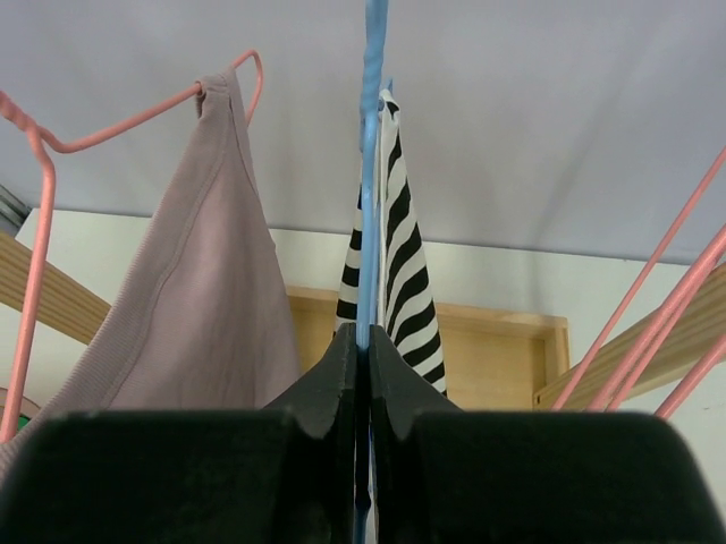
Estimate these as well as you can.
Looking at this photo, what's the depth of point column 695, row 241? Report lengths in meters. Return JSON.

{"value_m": 0.631}

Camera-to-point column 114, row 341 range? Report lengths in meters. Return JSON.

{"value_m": 0.205}

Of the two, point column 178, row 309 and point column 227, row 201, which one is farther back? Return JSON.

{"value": "point column 227, row 201"}

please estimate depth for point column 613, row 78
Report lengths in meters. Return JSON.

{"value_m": 0.424}

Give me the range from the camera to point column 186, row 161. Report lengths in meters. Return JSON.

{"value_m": 0.263}

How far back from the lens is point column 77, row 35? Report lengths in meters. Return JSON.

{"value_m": 0.450}

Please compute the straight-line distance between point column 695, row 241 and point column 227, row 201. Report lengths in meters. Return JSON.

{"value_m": 0.661}

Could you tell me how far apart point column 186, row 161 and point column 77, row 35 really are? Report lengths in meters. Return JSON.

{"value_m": 0.321}

